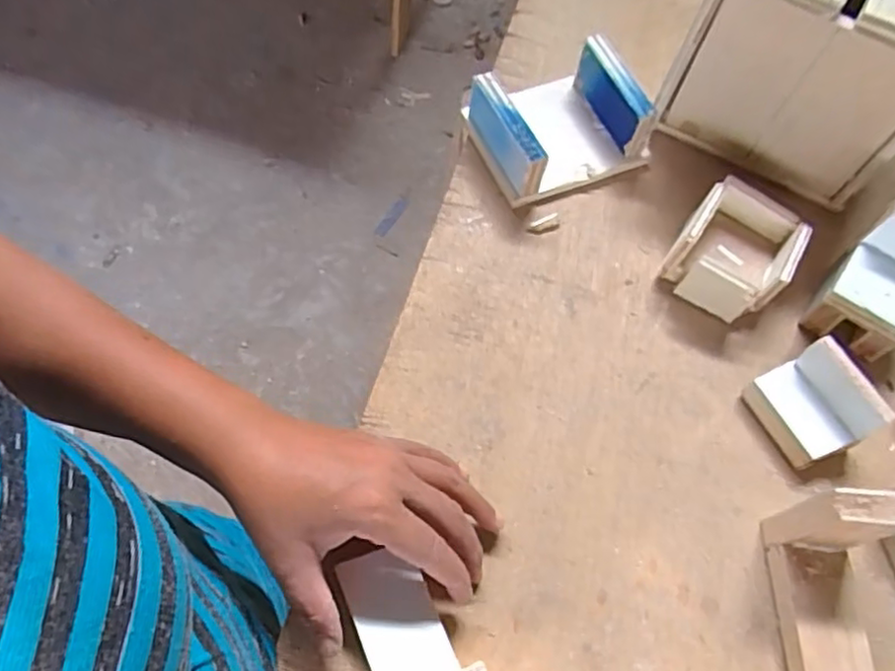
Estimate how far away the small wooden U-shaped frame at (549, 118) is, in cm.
50.3
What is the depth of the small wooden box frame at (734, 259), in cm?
46.2
